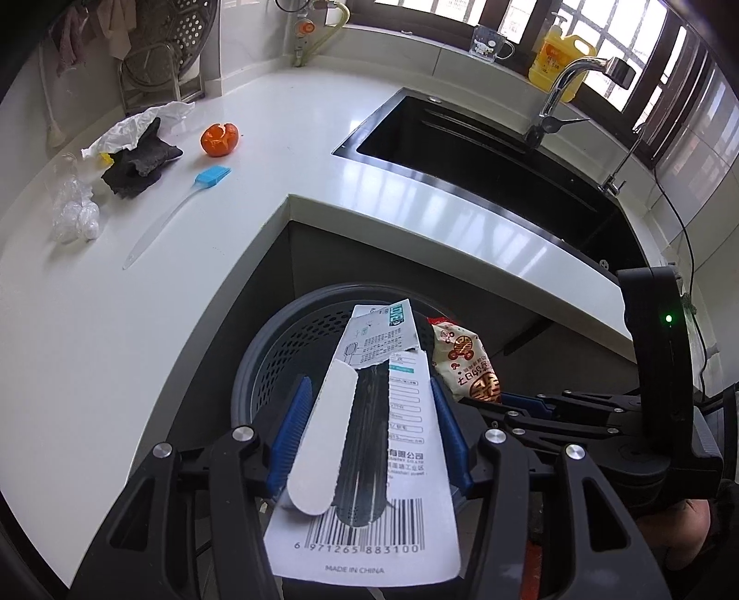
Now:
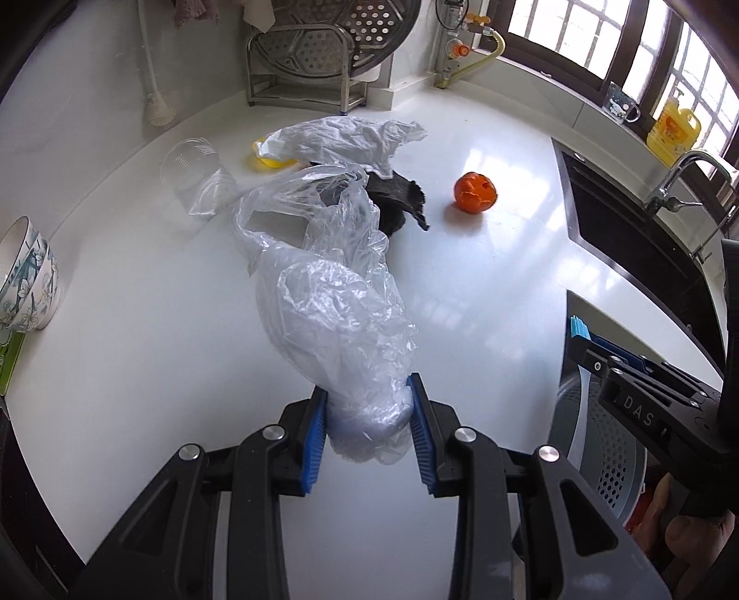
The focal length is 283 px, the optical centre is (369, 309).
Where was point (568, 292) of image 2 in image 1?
[292, 196]
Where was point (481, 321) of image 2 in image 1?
[173, 231]
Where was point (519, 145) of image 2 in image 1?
[342, 96]
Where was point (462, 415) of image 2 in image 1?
[129, 298]
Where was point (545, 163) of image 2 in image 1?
[365, 105]
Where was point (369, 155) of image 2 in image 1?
[129, 137]
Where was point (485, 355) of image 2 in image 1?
[163, 254]
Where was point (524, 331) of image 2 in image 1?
[210, 232]
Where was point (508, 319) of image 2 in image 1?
[198, 226]
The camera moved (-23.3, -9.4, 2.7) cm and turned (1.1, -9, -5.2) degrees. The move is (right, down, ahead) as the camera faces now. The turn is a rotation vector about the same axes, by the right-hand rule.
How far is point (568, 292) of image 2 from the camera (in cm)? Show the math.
Match in image 1: (292, 196)
Lens distortion: too large to triangulate
Depth ≈ 24.5 cm
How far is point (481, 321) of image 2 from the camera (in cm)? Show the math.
Match in image 1: (173, 231)
Lens distortion: too large to triangulate
Depth ≈ 21.4 cm
